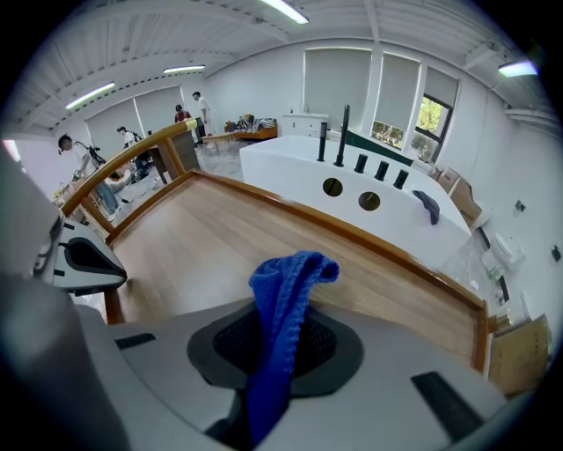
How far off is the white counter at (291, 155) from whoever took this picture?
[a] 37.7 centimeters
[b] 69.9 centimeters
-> [b] 69.9 centimeters
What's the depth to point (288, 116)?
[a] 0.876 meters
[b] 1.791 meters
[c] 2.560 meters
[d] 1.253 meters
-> [c] 2.560 meters
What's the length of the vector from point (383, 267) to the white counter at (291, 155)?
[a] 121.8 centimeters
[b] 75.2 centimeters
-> [b] 75.2 centimeters
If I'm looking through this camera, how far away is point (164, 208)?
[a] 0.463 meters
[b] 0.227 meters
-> [b] 0.227 meters
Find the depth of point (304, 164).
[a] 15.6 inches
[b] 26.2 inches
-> [b] 26.2 inches
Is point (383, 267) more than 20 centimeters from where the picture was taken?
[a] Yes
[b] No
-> [b] No
